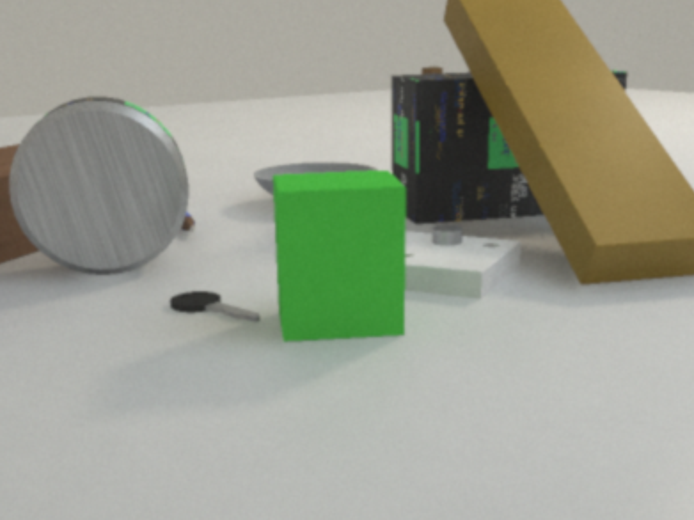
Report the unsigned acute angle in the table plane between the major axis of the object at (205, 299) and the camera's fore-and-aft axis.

40°

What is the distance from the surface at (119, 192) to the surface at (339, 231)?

0.147 m

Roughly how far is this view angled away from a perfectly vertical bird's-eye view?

75°

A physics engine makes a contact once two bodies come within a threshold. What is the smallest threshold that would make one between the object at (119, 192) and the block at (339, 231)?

0.087 m

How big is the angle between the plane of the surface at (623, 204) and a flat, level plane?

30°

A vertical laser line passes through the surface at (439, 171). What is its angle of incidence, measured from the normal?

90°

